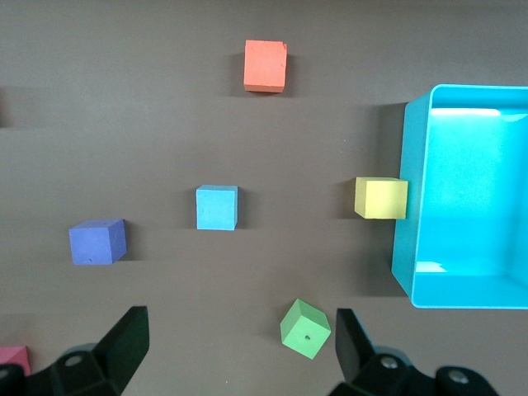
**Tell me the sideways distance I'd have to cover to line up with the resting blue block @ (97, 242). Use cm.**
25.0 centimeters to the left.

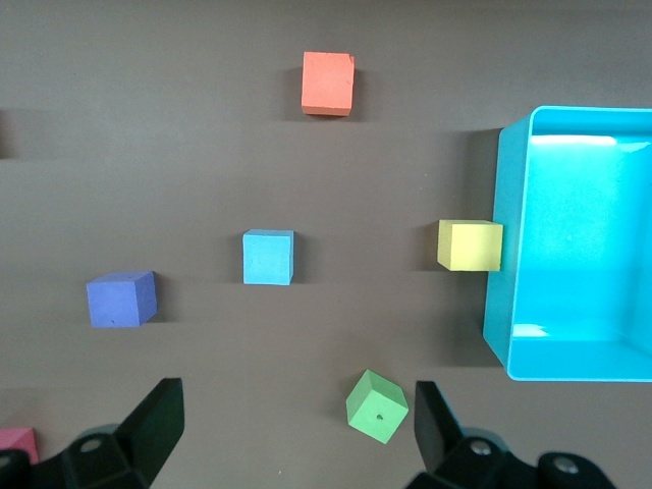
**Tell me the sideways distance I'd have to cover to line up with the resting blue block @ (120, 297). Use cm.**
25.1 centimeters to the left.

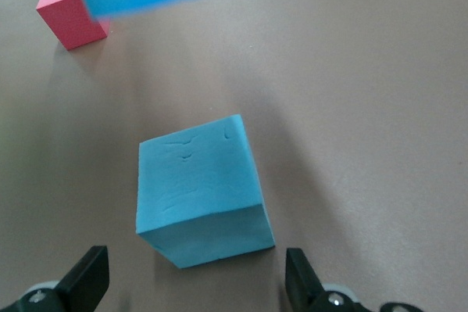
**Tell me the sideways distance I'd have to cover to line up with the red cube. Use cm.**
17.7 centimeters to the left.

